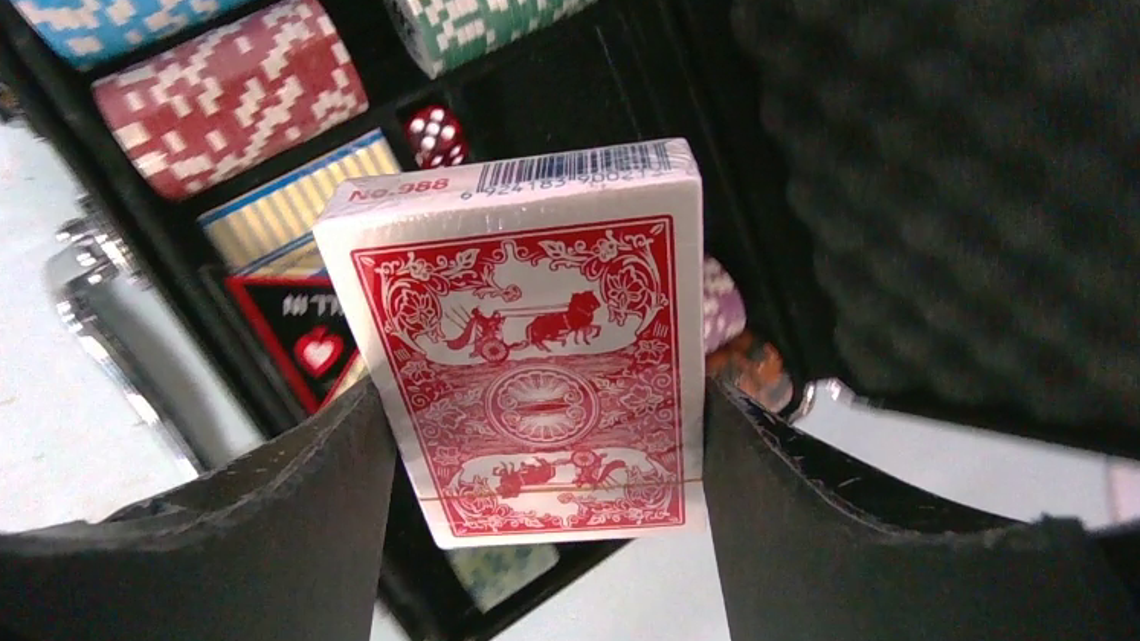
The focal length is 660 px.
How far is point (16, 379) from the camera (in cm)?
22.3
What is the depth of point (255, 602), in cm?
7.2
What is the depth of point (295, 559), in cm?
8.2
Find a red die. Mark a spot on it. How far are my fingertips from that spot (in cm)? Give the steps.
Where the fingertips would meet: pixel (547, 384), depth ≈ 14.9 cm
Red die: pixel (434, 132), depth ≈ 23.0 cm
Ahead = object depth - fingertip depth = 23.0 - 14.9 = 8.1 cm
Right of the fingertips ≈ -4.0 cm
Down from the fingertips ≈ -7.8 cm
Straight-line distance = sqrt(ahead^2 + right^2 + down^2) = sqrt(8.1^2 + (-4.0)^2 + (-7.8)^2) = 11.9 cm
